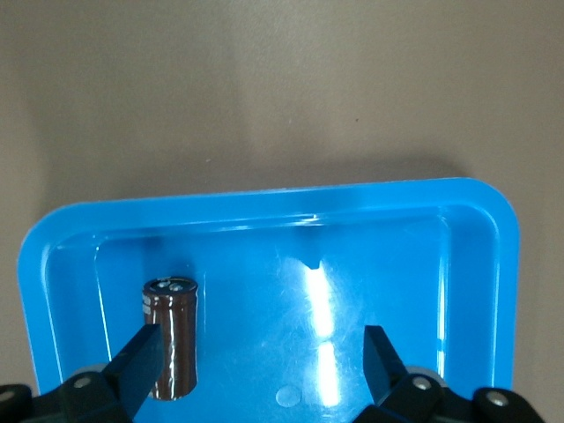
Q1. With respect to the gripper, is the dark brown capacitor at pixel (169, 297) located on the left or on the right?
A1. left

